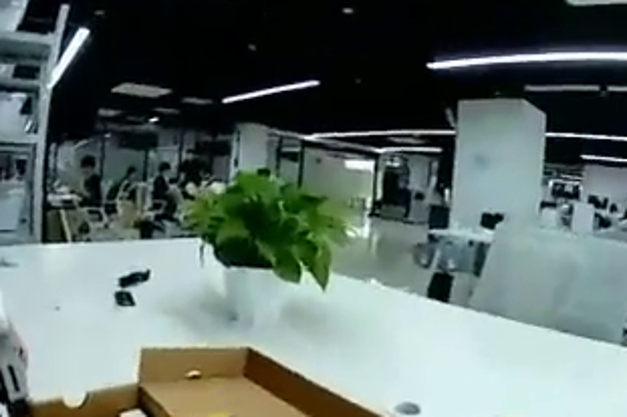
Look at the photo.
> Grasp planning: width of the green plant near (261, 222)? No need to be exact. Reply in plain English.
The green plant near (261, 222) is roughly 193 millimeters across.
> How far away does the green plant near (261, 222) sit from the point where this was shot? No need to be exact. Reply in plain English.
The green plant near (261, 222) is at a depth of 868 millimeters.
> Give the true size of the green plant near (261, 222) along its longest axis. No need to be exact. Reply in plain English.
The real-world length of the green plant near (261, 222) comes to approximately 351 millimeters.
